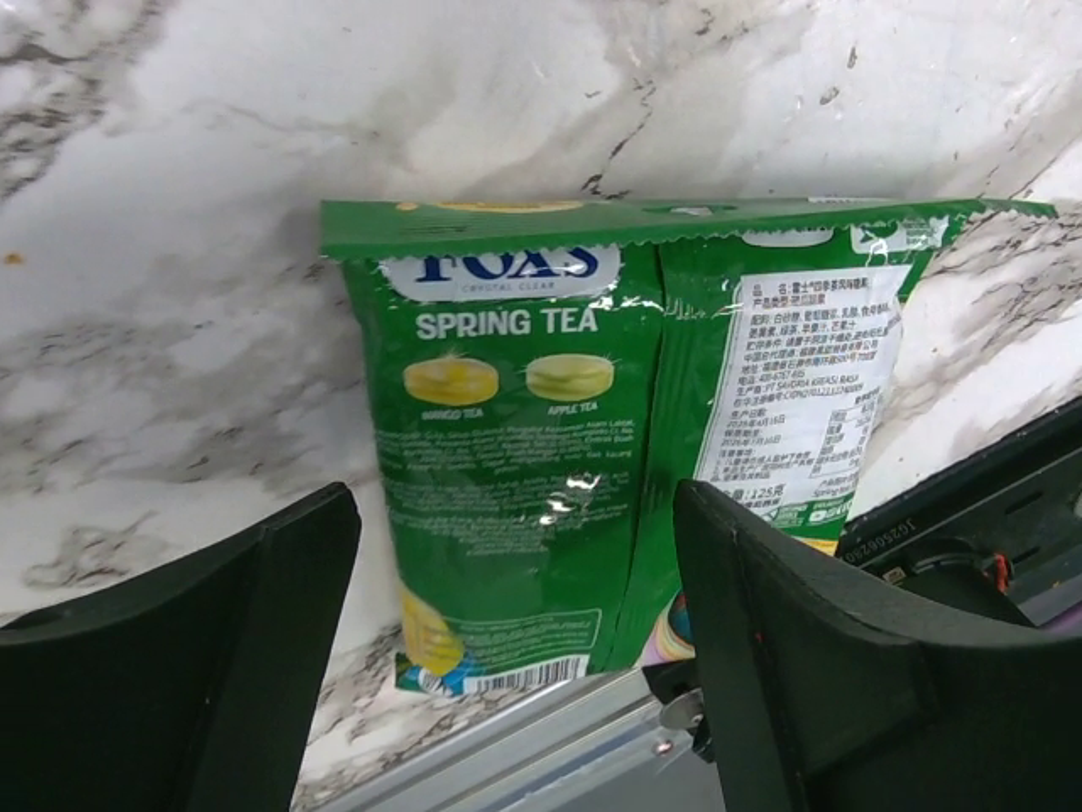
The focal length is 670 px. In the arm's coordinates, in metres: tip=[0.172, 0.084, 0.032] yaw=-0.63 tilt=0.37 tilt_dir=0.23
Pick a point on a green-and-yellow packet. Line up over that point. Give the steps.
Green-and-yellow packet: at (575, 423)
Going straight down, the gripper lands at: (515, 497)
Error right in the picture ≈ 0.014 m
Error up in the picture ≈ 0.019 m
Picture right, in the arm's axes = (cos(yaw), sin(yaw)) = (cos(-0.63), sin(-0.63)) = (0.808, -0.589)
Picture up, in the arm's axes = (-sin(yaw), cos(yaw)) = (0.589, 0.808)
Move = error right × picture right + error up × picture up = 0.014 × (0.808, -0.589) + 0.019 × (0.589, 0.808) = (0.023, 0.007) m
Target = tip + move = (0.172, 0.084) + (0.023, 0.007) = (0.195, 0.091) m
Distance to move = √(0.023² + 0.007²) = 0.024 m
Lined up already (within 0.02 m)? 0.024 ≥ 0.02, so no
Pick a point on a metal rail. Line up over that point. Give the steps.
Metal rail: at (508, 762)
Going straight down, the gripper lands at: (515, 497)
Error right in the picture ≈ -0.001 m
Error up in the picture ≈ -0.172 m
Picture right, in the arm's axes = (cos(yaw), sin(yaw)) = (cos(-0.63), sin(-0.63)) = (0.808, -0.589)
Picture up, in the arm's axes = (-sin(yaw), cos(yaw)) = (0.589, 0.808)
Move = error right × picture right + error up × picture up = -0.001 × (0.808, -0.589) + (-0.172) × (0.589, 0.808) = (-0.102, -0.138) m
Target = tip + move = (0.172, 0.084) + (-0.102, -0.138) = (0.070, -0.054) m
Distance to move = √((-0.102)² + (-0.138)²) = 0.172 m
Lined up already (within 0.02 m)? 0.172 ≥ 0.02, so no
